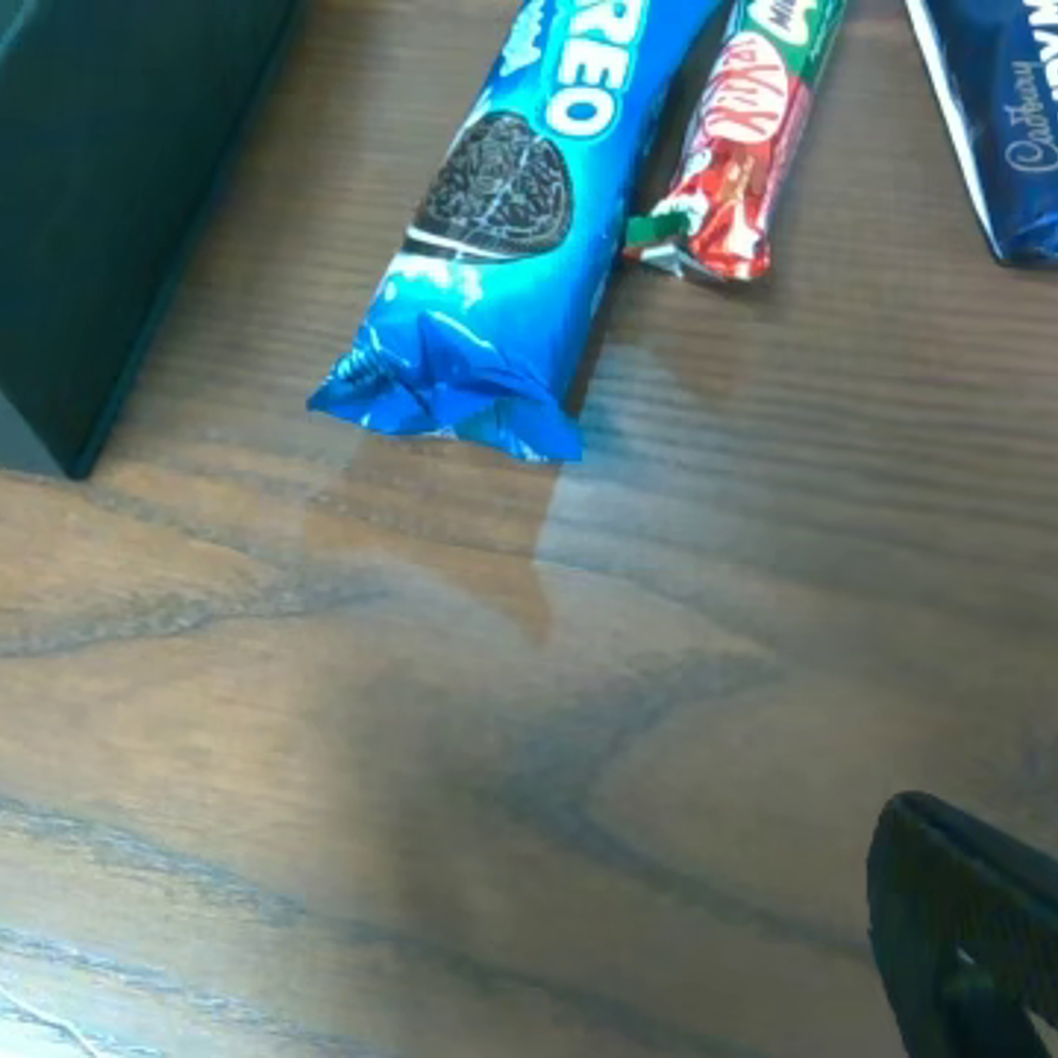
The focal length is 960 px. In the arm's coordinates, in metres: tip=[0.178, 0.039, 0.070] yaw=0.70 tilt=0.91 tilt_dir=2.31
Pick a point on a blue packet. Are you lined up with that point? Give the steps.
Blue packet: pixel (1050, 171)
Going straight down, the gripper lands at: (418, 936)
Gap right in the picture: about 0.145 m
Gap up in the picture: about 0.156 m
Picture right, in the arm's axes = (cos(yaw), sin(yaw)) = (cos(0.70), sin(0.70)) = (0.765, 0.644)
Picture up, in the arm's axes = (-sin(yaw), cos(yaw)) = (-0.644, 0.765)
Move = gap right * picture right + gap up * picture up = 0.145 * (0.765, 0.644) + 0.156 * (-0.644, 0.765) = (0.010, 0.213) m
Target = tip + move = (0.178, 0.039) + (0.010, 0.213) = (0.188, 0.252) m
Length of the move = sqrt(0.010^2 + 0.213^2) = 0.213 m
Lined up (within 0.02 m)? 0.213 >= 0.02, so no
